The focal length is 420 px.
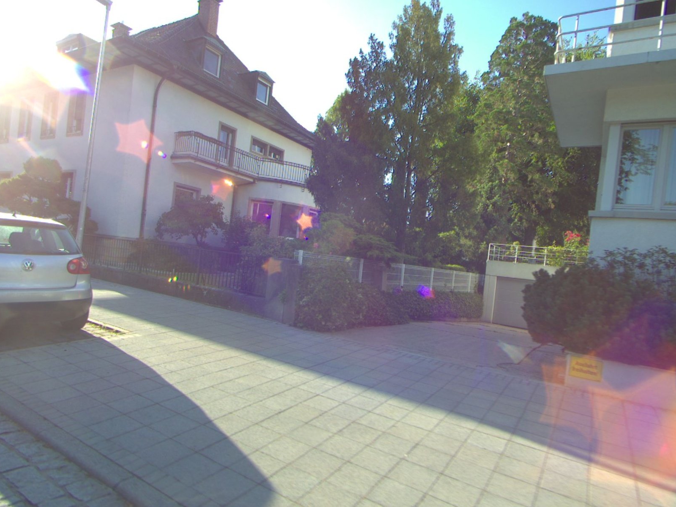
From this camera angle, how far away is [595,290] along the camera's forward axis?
5.29 m

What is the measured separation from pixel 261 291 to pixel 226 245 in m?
11.0

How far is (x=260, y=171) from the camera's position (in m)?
22.1

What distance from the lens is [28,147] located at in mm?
20295

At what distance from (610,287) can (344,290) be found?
399 cm

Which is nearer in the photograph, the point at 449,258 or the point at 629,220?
the point at 629,220

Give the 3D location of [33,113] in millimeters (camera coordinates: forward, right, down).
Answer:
(20284, -14502, -6378)

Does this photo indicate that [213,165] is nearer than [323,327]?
No

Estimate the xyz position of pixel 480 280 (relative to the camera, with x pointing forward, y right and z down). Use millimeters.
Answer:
(20378, 7030, 1271)

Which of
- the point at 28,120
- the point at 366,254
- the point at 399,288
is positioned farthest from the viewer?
the point at 28,120

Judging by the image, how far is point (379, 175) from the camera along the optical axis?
42.5 ft

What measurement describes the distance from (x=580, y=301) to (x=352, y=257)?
5.39 metres

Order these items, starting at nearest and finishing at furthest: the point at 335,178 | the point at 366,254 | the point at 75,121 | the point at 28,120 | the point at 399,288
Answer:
the point at 366,254, the point at 399,288, the point at 335,178, the point at 75,121, the point at 28,120

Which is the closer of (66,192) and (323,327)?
(323,327)

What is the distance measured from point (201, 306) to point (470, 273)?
13239 millimetres

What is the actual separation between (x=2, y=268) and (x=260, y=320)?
389cm

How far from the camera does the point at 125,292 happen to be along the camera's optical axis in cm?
935

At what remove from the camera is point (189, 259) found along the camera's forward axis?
593 inches

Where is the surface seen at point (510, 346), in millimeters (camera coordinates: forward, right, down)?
(8110, 3397, 1755)

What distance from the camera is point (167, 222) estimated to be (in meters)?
16.0

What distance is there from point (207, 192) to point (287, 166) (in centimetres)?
399

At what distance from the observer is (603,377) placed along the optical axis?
16.4 ft

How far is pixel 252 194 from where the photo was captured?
67.0 feet
